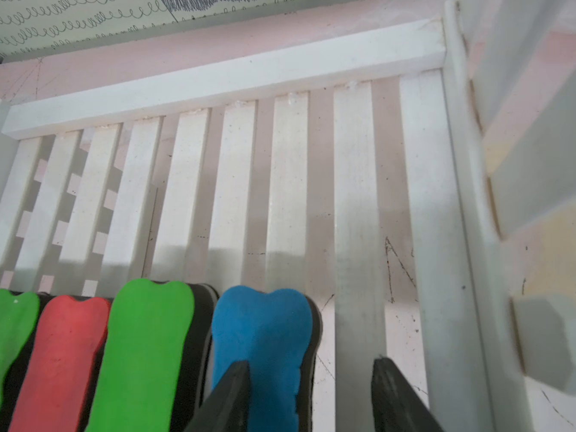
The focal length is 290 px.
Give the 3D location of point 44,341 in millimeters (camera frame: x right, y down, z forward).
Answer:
(-102, 49, 130)

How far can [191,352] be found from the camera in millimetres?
110

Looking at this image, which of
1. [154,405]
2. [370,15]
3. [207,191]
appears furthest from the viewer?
[370,15]

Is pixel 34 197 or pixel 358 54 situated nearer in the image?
pixel 358 54

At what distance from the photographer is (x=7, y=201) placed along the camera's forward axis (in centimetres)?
19.6

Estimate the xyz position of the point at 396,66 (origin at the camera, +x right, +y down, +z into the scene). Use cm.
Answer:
(5.1, -6.5, 13.1)

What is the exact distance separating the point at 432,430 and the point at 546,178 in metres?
0.062

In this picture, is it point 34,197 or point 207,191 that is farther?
point 34,197

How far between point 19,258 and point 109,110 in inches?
3.73

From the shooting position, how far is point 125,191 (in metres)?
0.167

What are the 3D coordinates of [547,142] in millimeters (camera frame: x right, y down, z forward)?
(64, -17, 66)

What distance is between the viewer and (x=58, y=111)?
7.60 inches

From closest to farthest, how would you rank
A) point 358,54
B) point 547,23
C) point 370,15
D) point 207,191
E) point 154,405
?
1. point 547,23
2. point 154,405
3. point 358,54
4. point 207,191
5. point 370,15

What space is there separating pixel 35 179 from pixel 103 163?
61 mm

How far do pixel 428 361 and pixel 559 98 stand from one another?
0.084 meters

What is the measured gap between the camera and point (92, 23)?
1.517ft

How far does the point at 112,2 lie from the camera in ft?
1.390

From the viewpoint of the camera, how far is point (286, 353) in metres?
0.094

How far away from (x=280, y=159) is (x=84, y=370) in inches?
4.49

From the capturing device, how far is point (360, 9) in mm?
322

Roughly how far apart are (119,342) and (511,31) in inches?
6.63

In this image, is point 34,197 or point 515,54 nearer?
point 515,54

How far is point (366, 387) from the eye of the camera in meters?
0.103
